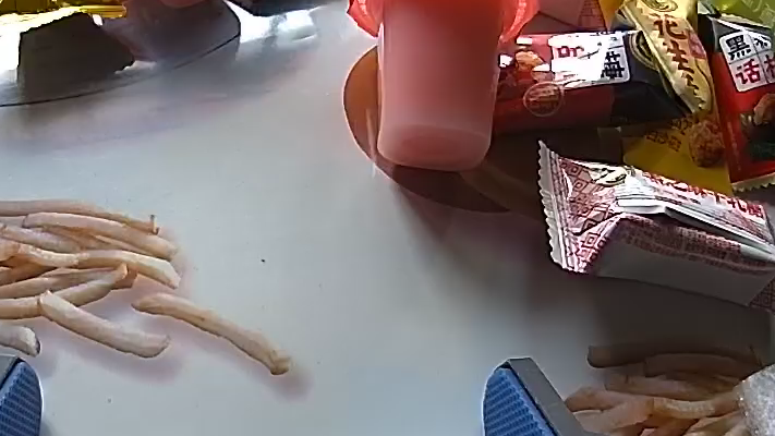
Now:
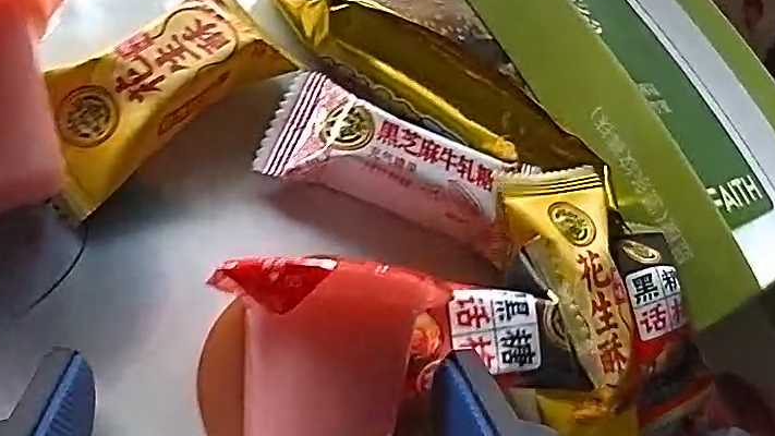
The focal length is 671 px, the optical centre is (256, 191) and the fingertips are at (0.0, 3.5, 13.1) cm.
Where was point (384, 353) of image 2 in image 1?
[473, 15]
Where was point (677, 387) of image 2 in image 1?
out of view
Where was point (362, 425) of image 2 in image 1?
[465, 71]
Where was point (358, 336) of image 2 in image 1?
[455, 1]
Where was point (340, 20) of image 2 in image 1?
out of view
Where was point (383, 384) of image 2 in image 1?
[481, 40]
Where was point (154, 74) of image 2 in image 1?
out of view
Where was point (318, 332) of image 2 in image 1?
out of view
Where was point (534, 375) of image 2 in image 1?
[626, 91]
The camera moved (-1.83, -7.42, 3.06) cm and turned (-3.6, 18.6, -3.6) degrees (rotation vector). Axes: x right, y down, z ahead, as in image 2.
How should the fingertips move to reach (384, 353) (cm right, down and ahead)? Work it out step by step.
In image 1: (473, 15)
Lens distortion: large, but it mostly cancels out here
Without the rotation = (473, 15) rotated by (3.6, -18.6, 3.6) degrees = (261, -14)
Shift in y = -14 - 353 = -367 px
Pixels from centre = -14 - 191 = -205 px
Depth = (focal length * move down - pixels from centre * move ahead) / shift = (671 * (-7.42) - (-205) * 3.06) / (-367) = (-4978.82 - (-627.3)) / (-367) = -4351.52 / (-367) = 11.9 cm
Right of the camera: about 2.4 cm
Down from the camera: about 3.0 cm
From the fingertips = (right, down, depth) - fingertips = (2.4, 3.0, 11.9) - (0.0, 3.5, 13.1) = (2.4, -0.5, -1.2) cm
Between the fingers? maybe
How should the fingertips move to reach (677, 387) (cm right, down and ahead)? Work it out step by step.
In image 1: out of view, so can't triangulate
Estimated depth: about 15.7 cm
Right of the camera: about 11.9 cm
Down from the camera: about 5.6 cm
From the fingertips = (right, down, depth) - fingertips = (11.9, 5.6, 15.7) - (0.0, 3.5, 13.1) = (11.9, 2.1, 2.6) cm
Between the fingers? no
